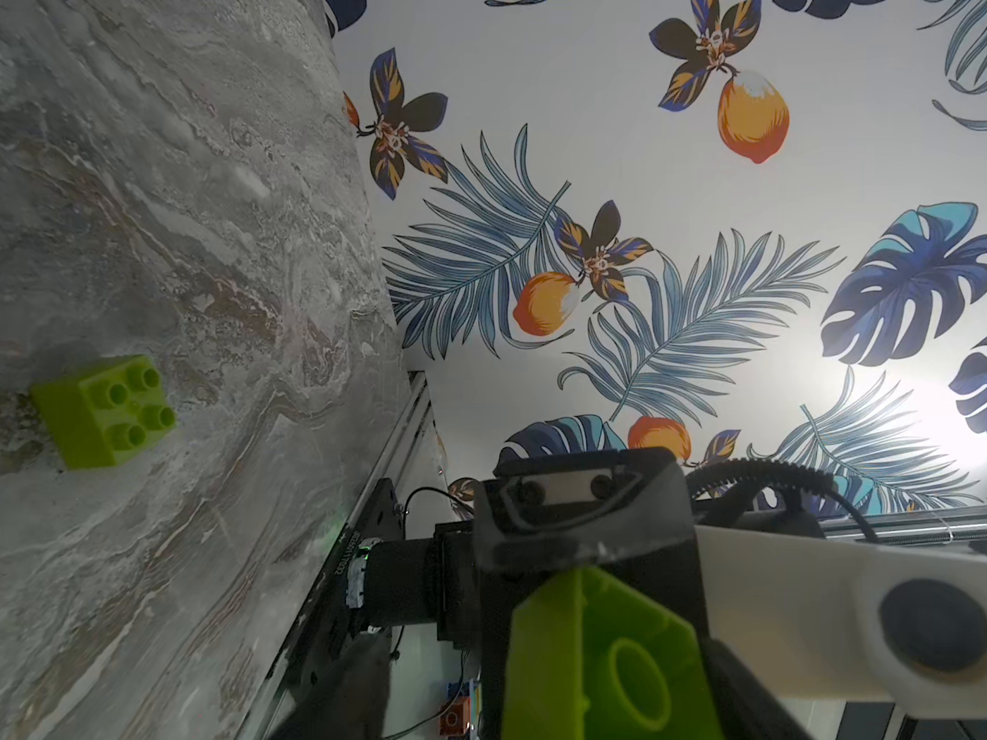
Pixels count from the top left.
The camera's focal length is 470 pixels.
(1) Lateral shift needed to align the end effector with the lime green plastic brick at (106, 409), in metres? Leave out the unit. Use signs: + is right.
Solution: -0.160
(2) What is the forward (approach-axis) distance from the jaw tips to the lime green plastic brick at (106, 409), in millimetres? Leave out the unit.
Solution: 92
